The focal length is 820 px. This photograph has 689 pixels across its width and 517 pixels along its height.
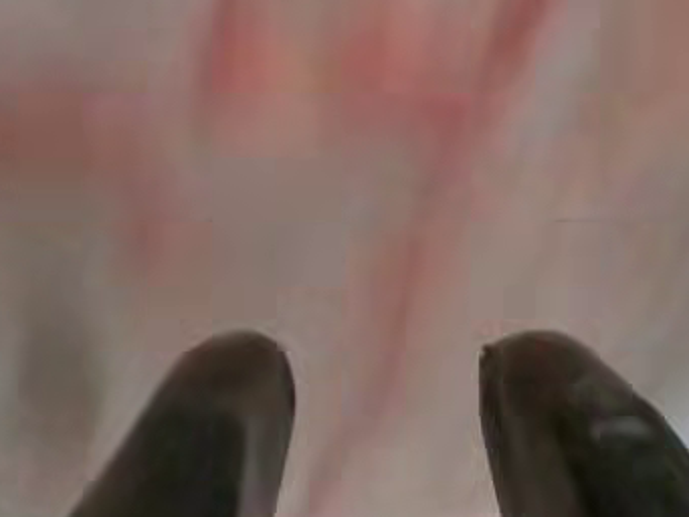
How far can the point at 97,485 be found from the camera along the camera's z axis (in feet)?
0.215

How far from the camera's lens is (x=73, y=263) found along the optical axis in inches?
7.83

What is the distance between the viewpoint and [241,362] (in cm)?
9.3

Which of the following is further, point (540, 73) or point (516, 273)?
point (516, 273)

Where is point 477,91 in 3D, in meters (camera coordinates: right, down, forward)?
(0.028, -0.035, 0.175)

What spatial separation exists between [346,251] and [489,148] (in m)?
0.047

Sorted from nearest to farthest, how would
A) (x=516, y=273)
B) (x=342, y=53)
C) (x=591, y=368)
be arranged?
(x=591, y=368)
(x=342, y=53)
(x=516, y=273)

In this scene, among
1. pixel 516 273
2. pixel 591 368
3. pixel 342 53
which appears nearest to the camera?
pixel 591 368

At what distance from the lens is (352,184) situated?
19.1 cm

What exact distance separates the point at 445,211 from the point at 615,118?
0.045 meters

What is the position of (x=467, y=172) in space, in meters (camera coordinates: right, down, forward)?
(0.029, -0.020, 0.195)

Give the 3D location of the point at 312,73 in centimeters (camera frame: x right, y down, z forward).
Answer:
(-0.7, -3.6, 16.3)

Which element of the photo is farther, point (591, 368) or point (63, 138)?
point (63, 138)

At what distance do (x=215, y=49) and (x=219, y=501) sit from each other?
0.358 feet

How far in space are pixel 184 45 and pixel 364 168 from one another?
52mm

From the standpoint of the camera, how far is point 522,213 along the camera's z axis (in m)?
0.212

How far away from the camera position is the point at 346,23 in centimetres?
15.6

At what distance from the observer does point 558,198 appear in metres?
0.209

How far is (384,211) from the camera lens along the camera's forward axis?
0.662 feet

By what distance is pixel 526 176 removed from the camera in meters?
0.200

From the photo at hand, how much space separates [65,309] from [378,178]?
91 mm

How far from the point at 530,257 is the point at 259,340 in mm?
133
